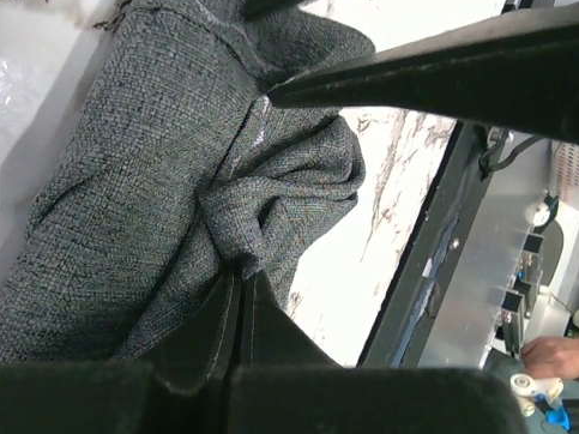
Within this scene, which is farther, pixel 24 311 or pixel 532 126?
pixel 24 311

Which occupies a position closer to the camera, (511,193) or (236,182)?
(236,182)

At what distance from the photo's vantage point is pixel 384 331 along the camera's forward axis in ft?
1.099

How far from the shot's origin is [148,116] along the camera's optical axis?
0.107 metres

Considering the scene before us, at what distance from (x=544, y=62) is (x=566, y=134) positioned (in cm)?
1.1

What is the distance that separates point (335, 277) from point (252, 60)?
5.64 inches

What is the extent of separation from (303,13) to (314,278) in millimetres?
128

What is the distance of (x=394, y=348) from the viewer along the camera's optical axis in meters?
0.362

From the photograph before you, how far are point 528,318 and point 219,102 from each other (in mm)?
1002

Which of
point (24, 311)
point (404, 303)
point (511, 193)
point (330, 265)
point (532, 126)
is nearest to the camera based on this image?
point (532, 126)

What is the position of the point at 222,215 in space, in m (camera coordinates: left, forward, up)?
(0.018, 0.127, 0.000)

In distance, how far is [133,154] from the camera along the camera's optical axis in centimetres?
10.7

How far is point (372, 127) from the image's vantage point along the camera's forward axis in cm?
23.4

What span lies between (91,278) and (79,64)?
4.9 cm

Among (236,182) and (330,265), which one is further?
(330,265)

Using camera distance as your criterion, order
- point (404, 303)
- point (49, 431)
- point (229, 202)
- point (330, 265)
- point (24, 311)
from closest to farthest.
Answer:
point (49, 431) → point (24, 311) → point (229, 202) → point (330, 265) → point (404, 303)

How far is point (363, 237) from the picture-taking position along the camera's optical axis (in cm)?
26.1

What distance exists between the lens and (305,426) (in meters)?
0.031

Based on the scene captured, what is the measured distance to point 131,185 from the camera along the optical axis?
0.110m

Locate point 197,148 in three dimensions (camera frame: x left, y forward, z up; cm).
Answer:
(2.4, 12.1, 1.8)

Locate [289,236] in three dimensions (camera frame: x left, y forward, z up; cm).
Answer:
(0.0, 14.3, -0.6)

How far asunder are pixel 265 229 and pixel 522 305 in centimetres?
79.4

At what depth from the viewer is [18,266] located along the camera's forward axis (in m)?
0.099
